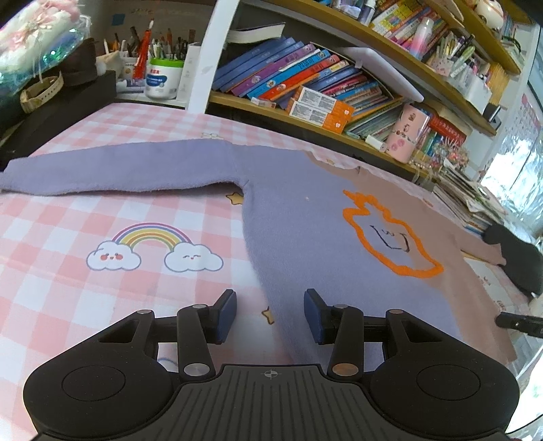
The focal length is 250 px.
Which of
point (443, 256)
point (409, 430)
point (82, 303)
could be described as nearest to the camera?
point (409, 430)

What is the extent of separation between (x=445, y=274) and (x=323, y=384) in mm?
320

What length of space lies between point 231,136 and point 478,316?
47.4 centimetres

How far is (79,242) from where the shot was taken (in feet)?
0.514

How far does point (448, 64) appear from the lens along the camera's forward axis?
0.454 m

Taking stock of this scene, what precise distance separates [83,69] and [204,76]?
10.12 inches

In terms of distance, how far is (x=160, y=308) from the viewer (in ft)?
0.483

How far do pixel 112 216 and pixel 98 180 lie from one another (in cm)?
6.1

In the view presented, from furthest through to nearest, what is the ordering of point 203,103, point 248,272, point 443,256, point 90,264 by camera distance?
point 203,103, point 443,256, point 248,272, point 90,264

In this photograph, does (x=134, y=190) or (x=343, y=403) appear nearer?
(x=343, y=403)

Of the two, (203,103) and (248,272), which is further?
(203,103)

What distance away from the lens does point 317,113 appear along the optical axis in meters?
0.557

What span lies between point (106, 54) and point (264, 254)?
68.8cm

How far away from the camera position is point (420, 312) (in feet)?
0.650

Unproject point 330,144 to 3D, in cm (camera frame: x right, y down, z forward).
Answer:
(15.6, -24.1, 63.9)

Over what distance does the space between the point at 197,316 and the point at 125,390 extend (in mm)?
48

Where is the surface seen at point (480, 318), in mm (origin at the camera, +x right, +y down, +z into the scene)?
(259, 104, 223)

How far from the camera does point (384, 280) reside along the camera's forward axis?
0.736 feet

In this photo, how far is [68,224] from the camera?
163 mm

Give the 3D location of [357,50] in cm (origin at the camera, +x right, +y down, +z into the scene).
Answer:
(19.6, -42.3, 44.5)

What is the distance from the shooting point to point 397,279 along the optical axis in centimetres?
23.7

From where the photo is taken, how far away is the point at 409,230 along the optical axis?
35.5 cm

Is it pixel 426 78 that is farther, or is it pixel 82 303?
pixel 426 78
